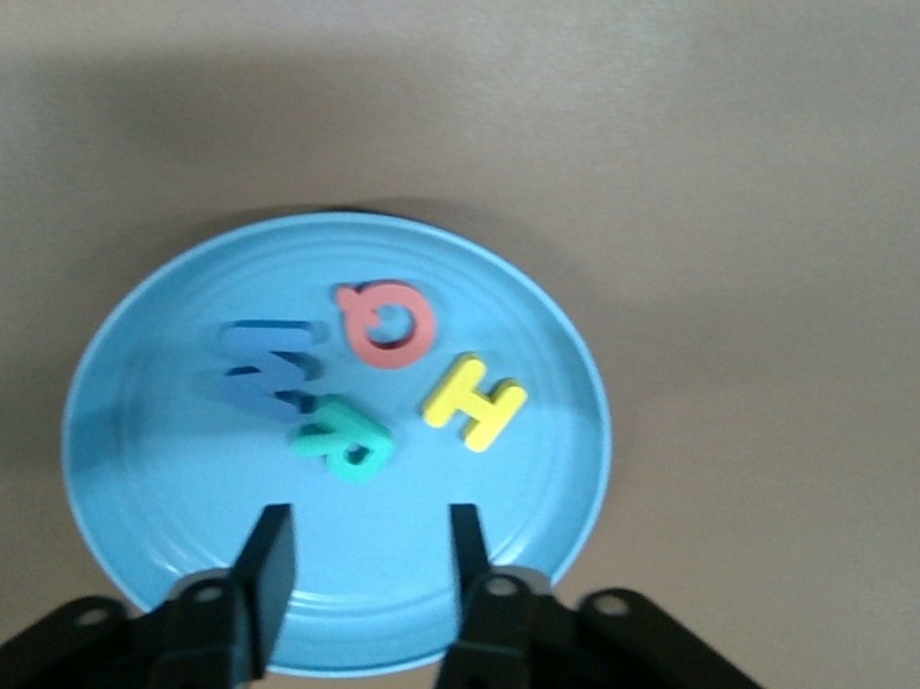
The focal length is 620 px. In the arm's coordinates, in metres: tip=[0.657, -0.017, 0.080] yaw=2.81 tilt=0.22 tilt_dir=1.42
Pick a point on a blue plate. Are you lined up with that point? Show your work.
Blue plate: at (175, 469)
Spot straight below the gripper: (372, 396)
Error right in the image ≈ -0.078 m
Error up in the image ≈ -0.027 m
Image right, in the arm's axes = (cos(yaw), sin(yaw)) = (cos(2.81), sin(2.81)) = (-0.946, 0.326)
Image up, in the arm's axes = (-sin(yaw), cos(yaw)) = (-0.326, -0.946)
Move = error right × image right + error up × image up = -0.078 × (-0.946, 0.326) + (-0.027) × (-0.326, -0.946) = (0.083, 0.000) m
New position = tip + move = (0.657, -0.017) + (0.083, 0.000) = (0.740, -0.017) m
Length of the move = √(0.083² + 0.000²) = 0.083 m
Lined up (within 0.02 m)? 0.083 ≥ 0.02, so no
